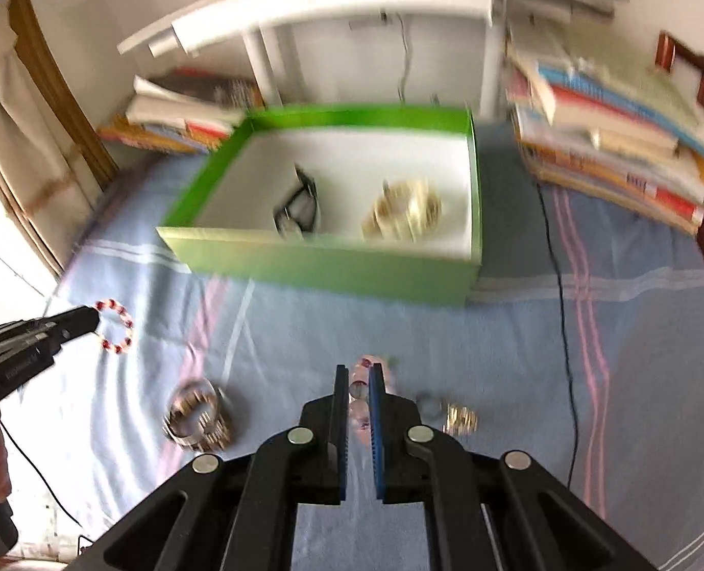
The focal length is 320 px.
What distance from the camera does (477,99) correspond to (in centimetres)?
43.9

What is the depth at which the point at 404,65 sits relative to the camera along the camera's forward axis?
0.421 metres

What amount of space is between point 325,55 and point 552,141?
38.8 cm

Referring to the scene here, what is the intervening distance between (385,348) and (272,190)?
237mm

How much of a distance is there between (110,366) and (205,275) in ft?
0.531

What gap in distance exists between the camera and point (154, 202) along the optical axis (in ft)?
1.332

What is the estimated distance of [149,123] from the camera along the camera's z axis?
0.387 metres

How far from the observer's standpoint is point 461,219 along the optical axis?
0.295m

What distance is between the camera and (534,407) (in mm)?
199

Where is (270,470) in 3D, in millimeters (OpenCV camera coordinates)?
(-19, 43, 63)

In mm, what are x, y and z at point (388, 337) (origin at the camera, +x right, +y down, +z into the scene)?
(29, 42, 251)

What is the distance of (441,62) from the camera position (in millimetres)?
402

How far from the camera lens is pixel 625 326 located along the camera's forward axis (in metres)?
0.212

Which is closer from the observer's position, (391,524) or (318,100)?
(391,524)

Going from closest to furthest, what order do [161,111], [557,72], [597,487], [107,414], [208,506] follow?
[208,506] → [597,487] → [557,72] → [107,414] → [161,111]

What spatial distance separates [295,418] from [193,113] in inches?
16.78

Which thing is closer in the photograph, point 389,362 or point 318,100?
point 389,362

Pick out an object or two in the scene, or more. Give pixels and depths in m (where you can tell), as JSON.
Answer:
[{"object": "black cable", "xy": [563, 322]}, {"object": "green box", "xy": [324, 265], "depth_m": 0.238}, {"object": "pink bead bracelet", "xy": [359, 388]}, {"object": "dark ring", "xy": [428, 404]}]
